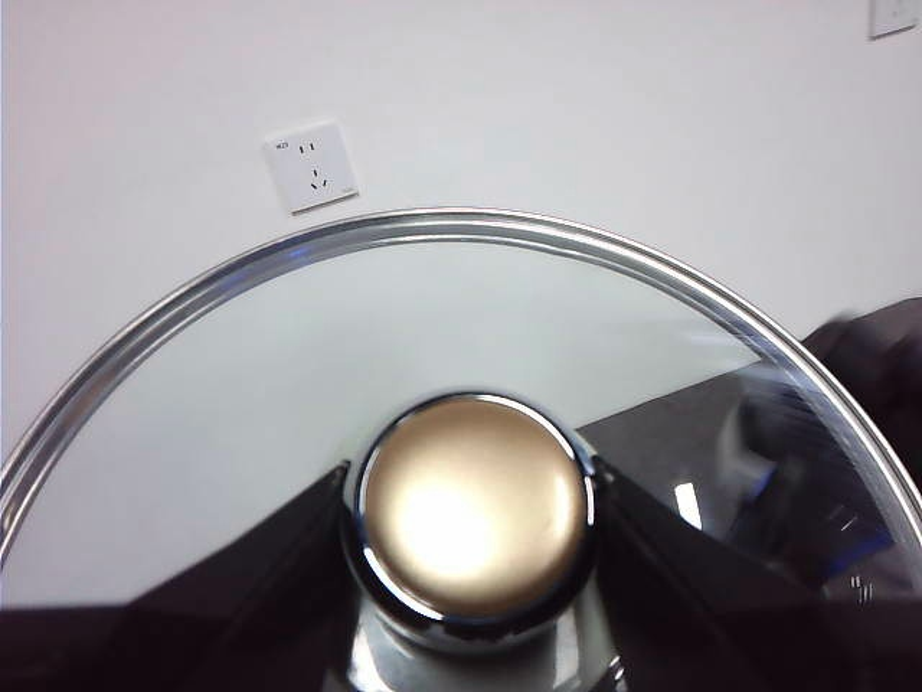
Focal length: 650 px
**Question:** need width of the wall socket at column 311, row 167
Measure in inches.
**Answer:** About 3.2 inches

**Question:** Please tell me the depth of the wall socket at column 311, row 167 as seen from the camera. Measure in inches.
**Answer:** About 27.2 inches

